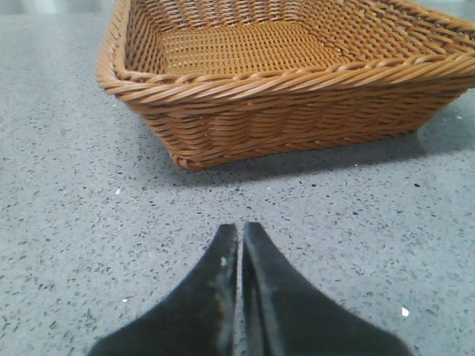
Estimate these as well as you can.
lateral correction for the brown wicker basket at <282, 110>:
right
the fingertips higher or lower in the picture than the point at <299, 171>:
lower
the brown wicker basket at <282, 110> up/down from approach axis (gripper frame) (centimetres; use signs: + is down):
-3.1
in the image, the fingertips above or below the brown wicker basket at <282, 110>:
below
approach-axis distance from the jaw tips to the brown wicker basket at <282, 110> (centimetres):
8.9
